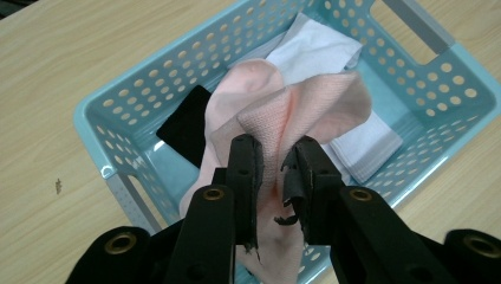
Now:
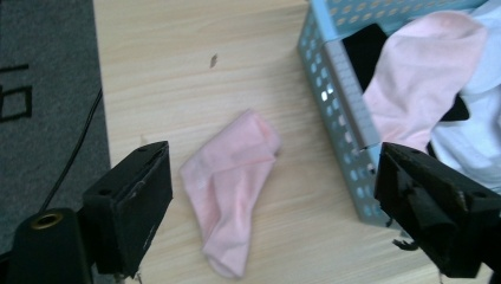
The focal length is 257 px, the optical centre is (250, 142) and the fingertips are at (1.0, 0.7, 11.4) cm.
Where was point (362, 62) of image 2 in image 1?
[191, 135]
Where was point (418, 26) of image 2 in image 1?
[232, 78]
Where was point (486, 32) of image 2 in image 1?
[280, 76]
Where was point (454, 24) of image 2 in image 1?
[258, 68]
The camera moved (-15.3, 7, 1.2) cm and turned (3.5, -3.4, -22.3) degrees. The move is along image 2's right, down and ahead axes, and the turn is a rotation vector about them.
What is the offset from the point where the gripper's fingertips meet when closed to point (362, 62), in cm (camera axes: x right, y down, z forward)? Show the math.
In image 1: (191, 135)
Lens distortion: small
Corrected for the turn = (191, 135) rotated by (-3.5, 3.4, 22.3) degrees = (211, 132)
Parallax in x = 211 - 362 = -151 px
Pixels from centre = 211 - 250 = -39 px
Depth = (focal length * move right - pixels from centre * move ahead) / parallax = (257 * (-15.3) - (-39) * 1.2) / (-151) = (-3932.1 - (-46.8)) / (-151) = -3885.3 / (-151) = 25.7 cm
Right of the camera = (x - centre x) * depth / focal length = (362 - 250) * 25.7 / 257 = 11.2 cm
Down from the camera = (y - centre y) * depth / focal length = (62 - 142) * 25.7 / 257 = -8.0 cm
From the fingertips = (right, down, depth) - fingertips = (11.2, -8.0, 25.7) - (1.0, 0.7, 11.4) = (10.2, -8.7, 14.3) cm
Between the fingers? no
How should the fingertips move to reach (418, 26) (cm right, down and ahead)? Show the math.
In image 1: (232, 78)
Lens distortion: small
Corrected for the turn = (232, 78) rotated by (-3.5, 3.4, 22.3) degrees = (269, 95)
Parallax in x = 269 - 418 = -149 px
Pixels from centre = 269 - 250 = 19 px
Depth = (focal length * move right - pixels from centre * move ahead) / parallax = (257 * (-15.3) - 19 * 1.2) / (-149) = (-3932.1 - 22.8) / (-149) = -3954.9 / (-149) = 26.5 cm
Right of the camera ≈ 17.5 cm
Down from the camera ≈ -12.0 cm
From the fingertips = (right, down, depth) - fingertips = (17.5, -12.0, 26.5) - (1.0, 0.7, 11.4) = (16.5, -12.7, 15.1) cm
Between the fingers? no
